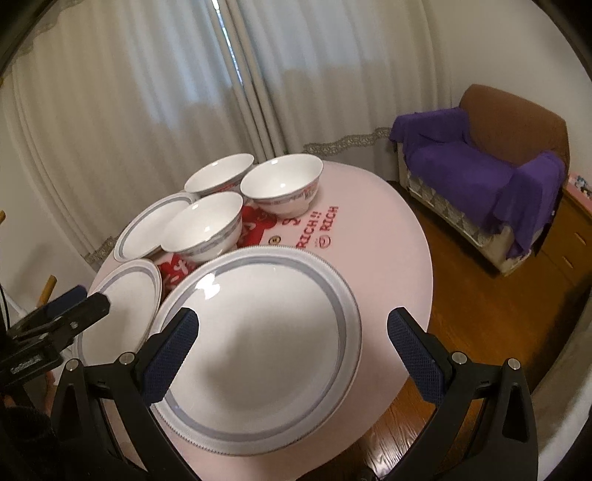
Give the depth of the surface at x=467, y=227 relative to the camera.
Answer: Maybe 0.804 meters.
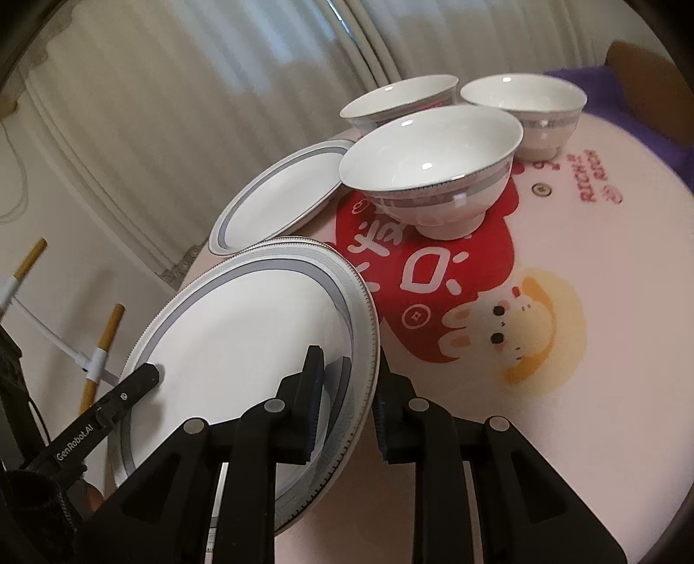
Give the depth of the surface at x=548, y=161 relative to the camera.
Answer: Maybe 0.146 meters.
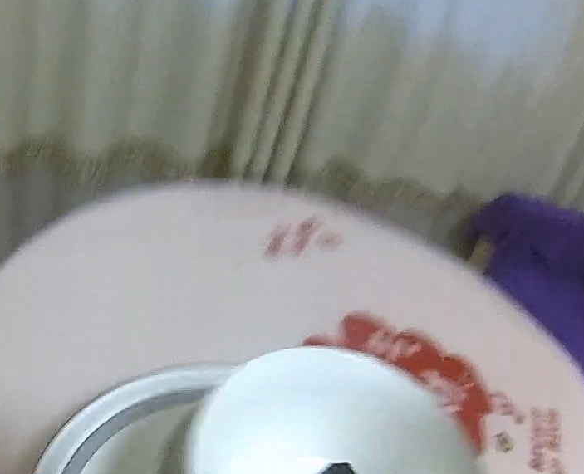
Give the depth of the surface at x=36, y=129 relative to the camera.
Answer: Maybe 0.955 meters.
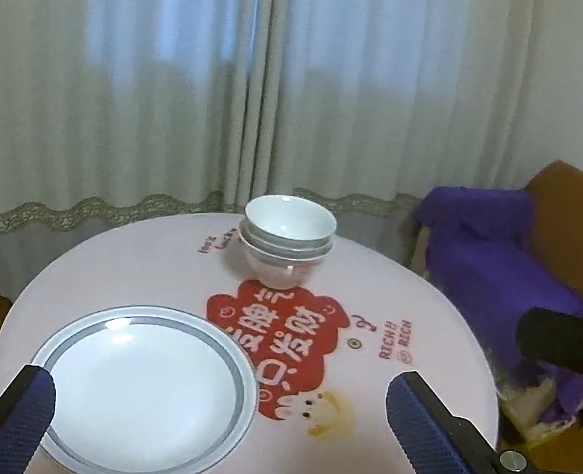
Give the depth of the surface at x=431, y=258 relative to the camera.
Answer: Maybe 1.482 meters.
